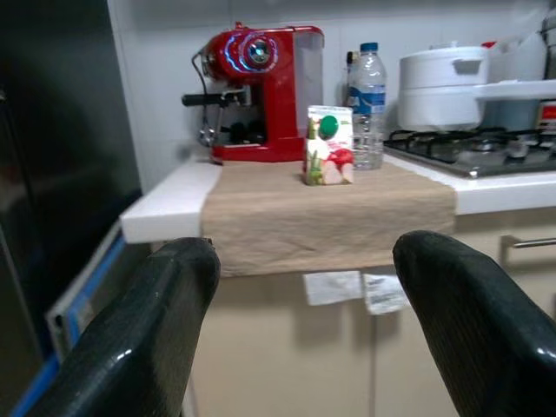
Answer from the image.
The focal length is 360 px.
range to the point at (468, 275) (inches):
3
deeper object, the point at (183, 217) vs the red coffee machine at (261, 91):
red coffee machine at (261, 91)
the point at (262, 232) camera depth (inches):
17
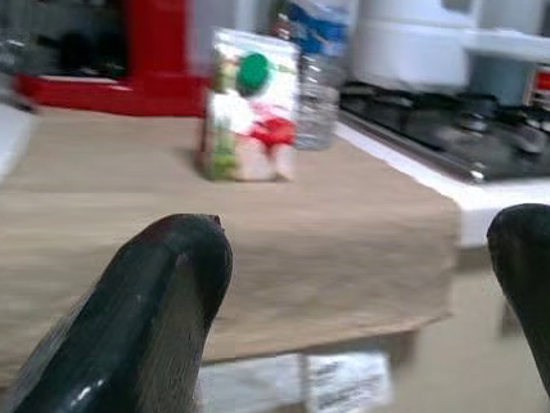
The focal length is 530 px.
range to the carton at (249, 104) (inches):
17
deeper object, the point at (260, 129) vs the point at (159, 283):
point at (260, 129)
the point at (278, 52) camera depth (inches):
17
